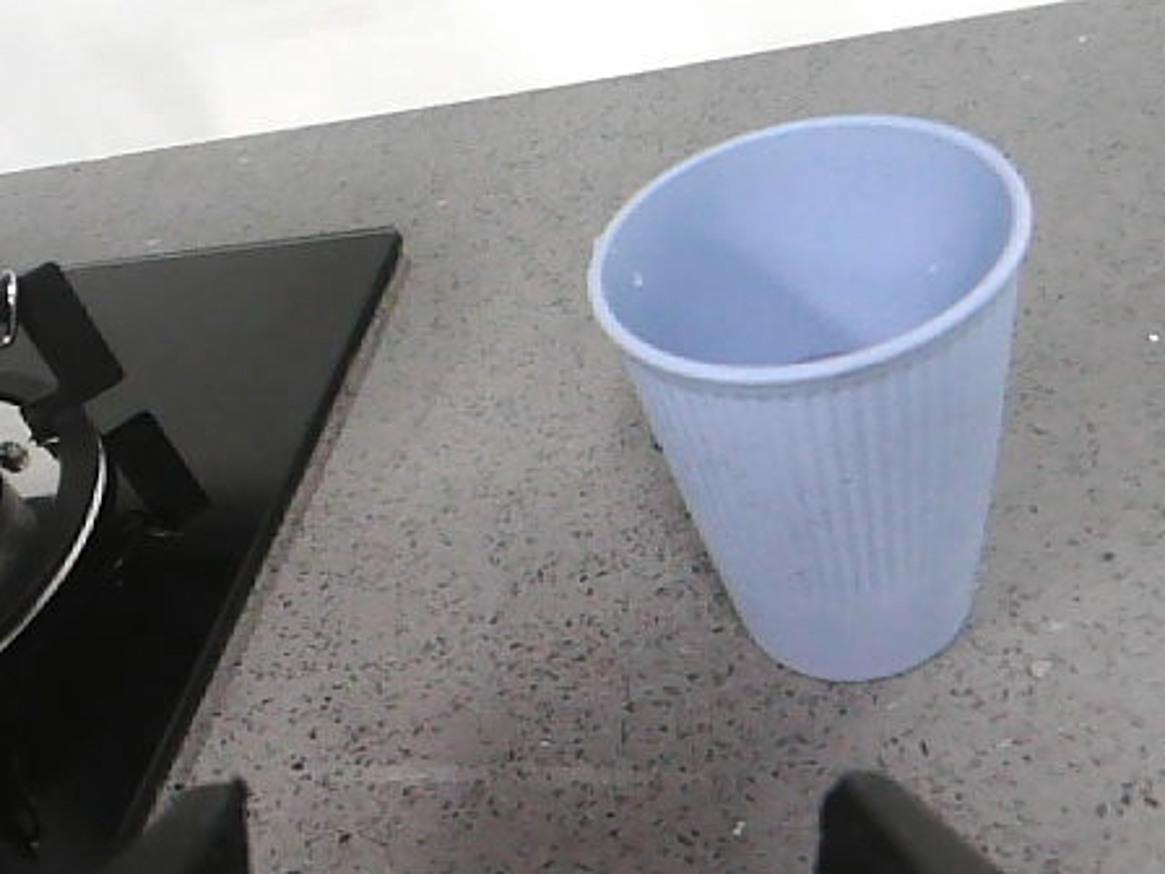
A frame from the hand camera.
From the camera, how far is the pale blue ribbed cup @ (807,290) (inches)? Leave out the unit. 11.3
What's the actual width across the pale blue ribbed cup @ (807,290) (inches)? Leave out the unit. 2.9
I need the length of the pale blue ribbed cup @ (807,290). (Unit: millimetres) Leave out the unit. 117
